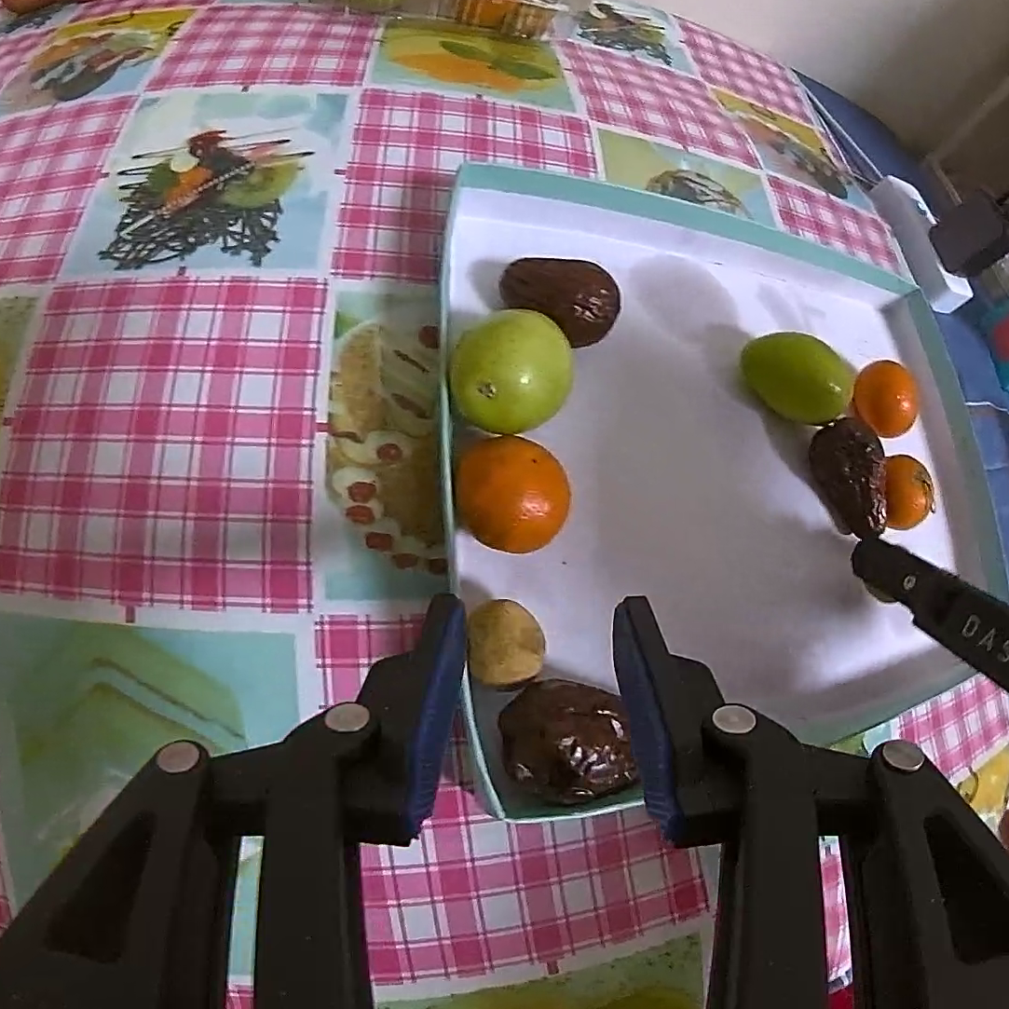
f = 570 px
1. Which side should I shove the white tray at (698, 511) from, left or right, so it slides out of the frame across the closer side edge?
left
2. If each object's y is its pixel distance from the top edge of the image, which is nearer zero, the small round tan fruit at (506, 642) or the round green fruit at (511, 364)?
the round green fruit
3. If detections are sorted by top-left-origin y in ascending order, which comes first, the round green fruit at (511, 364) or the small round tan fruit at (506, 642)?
the round green fruit
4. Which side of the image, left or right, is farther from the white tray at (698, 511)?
left
